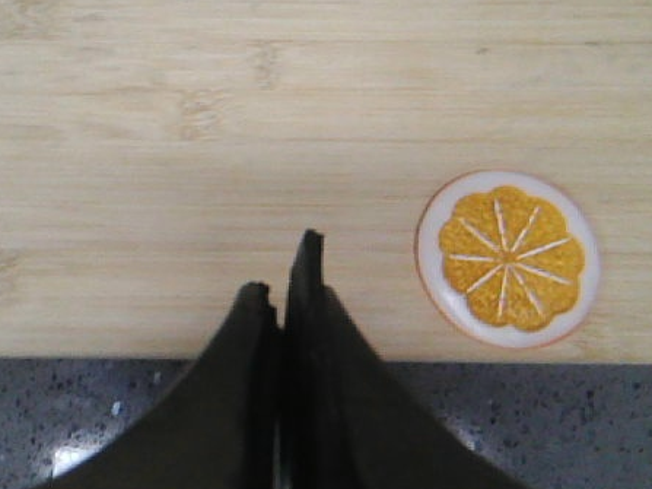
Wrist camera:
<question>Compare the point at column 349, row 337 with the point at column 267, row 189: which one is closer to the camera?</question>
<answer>the point at column 349, row 337</answer>
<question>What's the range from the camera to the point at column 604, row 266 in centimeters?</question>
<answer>roughly 24.2 cm</answer>
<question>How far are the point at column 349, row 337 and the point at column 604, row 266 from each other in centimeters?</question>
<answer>roughly 16.5 cm</answer>
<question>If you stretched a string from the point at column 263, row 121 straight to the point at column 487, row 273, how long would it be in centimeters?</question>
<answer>roughly 9.0 cm</answer>
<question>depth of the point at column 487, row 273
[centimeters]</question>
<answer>roughly 23.5 cm</answer>
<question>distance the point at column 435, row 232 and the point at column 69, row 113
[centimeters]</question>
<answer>roughly 13.2 cm</answer>
